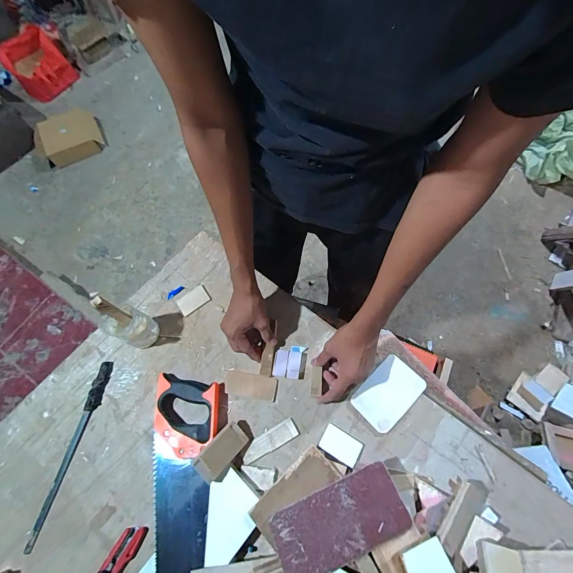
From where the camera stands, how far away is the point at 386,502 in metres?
0.457

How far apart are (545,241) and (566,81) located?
1.533 meters

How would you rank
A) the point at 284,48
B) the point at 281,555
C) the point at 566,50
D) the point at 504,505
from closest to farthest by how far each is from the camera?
the point at 566,50, the point at 284,48, the point at 281,555, the point at 504,505

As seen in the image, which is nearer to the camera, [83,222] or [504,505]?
[504,505]

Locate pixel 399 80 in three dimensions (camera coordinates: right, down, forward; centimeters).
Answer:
(8.3, -15.2, 23.0)

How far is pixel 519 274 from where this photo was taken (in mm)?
1351

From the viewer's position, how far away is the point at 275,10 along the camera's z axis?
22.2 cm

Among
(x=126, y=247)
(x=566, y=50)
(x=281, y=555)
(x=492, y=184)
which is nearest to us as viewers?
(x=566, y=50)

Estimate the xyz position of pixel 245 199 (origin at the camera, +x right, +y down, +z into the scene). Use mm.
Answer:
(-61, -129, 465)

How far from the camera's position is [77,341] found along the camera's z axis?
1.261 metres

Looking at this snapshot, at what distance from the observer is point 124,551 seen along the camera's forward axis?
0.500m

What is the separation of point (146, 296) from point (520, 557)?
766 mm

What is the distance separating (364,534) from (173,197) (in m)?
1.637

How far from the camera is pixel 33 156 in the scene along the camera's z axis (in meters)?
1.779

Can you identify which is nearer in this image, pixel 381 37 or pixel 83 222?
pixel 381 37

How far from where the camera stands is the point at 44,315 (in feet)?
4.302

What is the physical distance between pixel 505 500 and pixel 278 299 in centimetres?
50.3

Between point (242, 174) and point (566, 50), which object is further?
point (242, 174)

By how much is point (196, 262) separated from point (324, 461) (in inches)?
18.61

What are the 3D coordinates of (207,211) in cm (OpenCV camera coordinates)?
(-41.6, -39.5, 165.0)

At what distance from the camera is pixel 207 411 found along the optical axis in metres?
0.579

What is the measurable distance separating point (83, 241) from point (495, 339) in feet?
6.427

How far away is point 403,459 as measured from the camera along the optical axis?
0.523 meters
